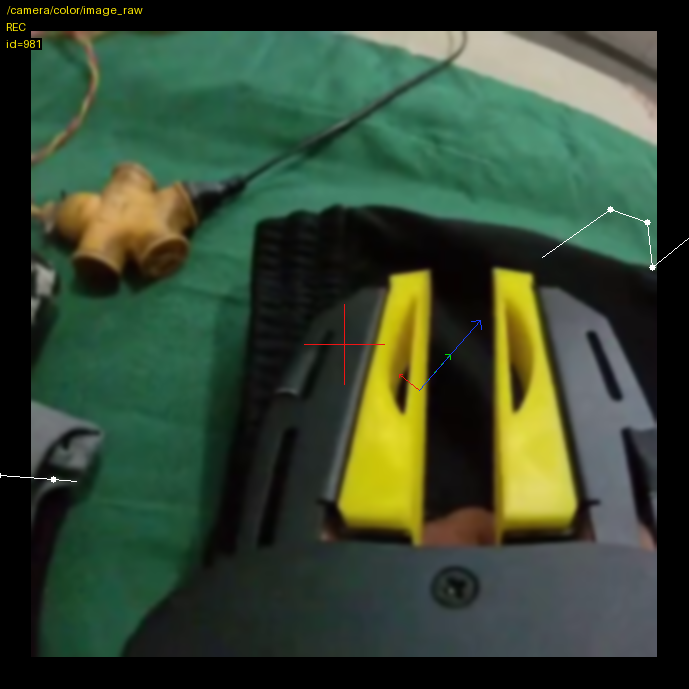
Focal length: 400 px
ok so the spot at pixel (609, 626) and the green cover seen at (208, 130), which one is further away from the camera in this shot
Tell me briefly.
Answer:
Probably the green cover seen at (208, 130).
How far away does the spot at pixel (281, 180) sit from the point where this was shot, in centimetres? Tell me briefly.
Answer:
Looks like 30.8 centimetres.
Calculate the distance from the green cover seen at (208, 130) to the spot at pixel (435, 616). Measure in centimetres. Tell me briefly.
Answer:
roughly 36.6 centimetres
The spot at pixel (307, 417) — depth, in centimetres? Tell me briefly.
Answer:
The depth is 8.5 centimetres.
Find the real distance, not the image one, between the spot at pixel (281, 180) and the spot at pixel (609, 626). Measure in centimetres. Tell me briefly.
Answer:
Straight line: 33.0 centimetres.
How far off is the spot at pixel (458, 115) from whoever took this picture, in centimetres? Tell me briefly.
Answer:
Roughly 34.1 centimetres from the viewpoint.
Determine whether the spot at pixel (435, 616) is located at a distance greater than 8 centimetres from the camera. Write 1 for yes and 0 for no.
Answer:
0
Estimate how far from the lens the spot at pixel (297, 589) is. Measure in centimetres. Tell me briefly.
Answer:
Looks like 5.5 centimetres.
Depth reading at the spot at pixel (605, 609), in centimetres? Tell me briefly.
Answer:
Its depth is about 4.1 centimetres.
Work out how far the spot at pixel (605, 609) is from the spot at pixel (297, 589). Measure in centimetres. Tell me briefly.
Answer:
They're about 4.4 centimetres apart.
